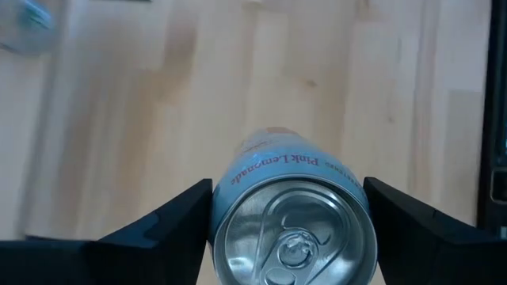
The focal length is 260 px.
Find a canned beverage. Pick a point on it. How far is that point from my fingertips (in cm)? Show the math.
Where the fingertips would meet: pixel (279, 190), depth ≈ 11.0 cm
Canned beverage: pixel (293, 237), depth ≈ 8.4 cm
Forward = object depth - fingertip depth = 8.4 - 11.0 = -2.6 cm
Right of the fingertips ≈ 0.2 cm
Down from the fingertips ≈ 1.1 cm
Total distance = √(forward² + right² + down²) = √((-2.6)² + 0.2² + 1.1²) = 2.8 cm
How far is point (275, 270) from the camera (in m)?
0.085
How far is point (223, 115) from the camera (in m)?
0.379
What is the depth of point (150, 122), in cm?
38.7
